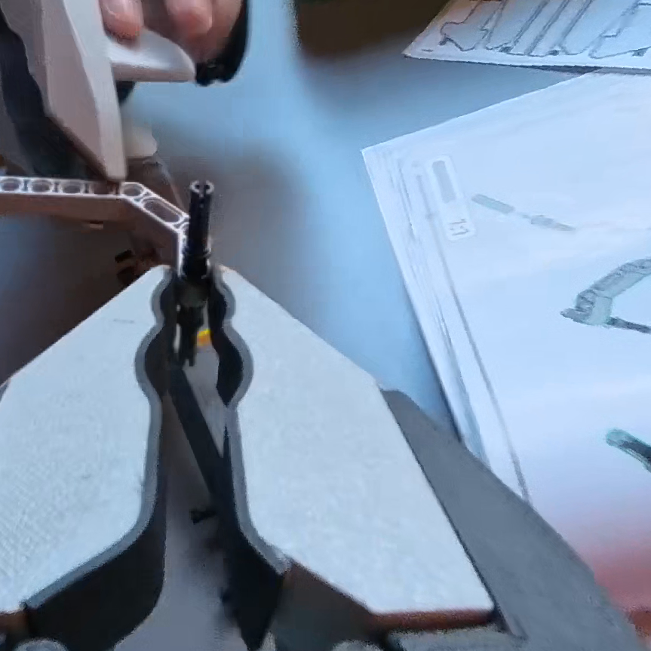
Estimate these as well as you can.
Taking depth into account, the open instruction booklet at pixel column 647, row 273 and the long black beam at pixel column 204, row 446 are 14.0cm apart.
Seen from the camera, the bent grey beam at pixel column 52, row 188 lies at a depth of 14.8cm.
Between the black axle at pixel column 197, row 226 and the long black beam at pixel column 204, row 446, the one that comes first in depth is the black axle.
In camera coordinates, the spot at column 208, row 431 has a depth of 20.3cm.
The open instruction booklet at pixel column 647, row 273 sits 19.6cm from the camera.
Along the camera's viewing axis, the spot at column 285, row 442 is 8.6cm out.
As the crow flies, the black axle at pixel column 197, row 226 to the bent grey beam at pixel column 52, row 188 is 5.0cm.
